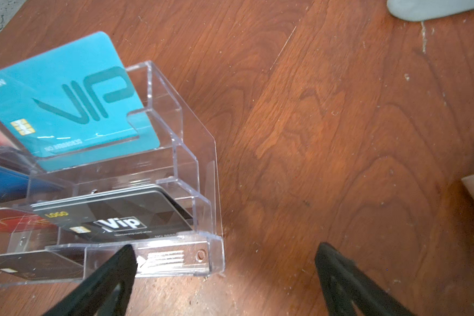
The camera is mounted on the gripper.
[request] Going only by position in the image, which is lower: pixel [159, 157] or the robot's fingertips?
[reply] the robot's fingertips
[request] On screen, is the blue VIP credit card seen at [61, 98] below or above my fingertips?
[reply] above
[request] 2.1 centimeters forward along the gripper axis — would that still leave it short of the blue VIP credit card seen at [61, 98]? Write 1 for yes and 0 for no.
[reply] 1
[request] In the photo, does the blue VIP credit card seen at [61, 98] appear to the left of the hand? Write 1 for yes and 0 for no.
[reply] 1
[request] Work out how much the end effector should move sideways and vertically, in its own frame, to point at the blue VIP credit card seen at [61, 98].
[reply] 8.6 centimeters to the left, 6.6 centimeters up
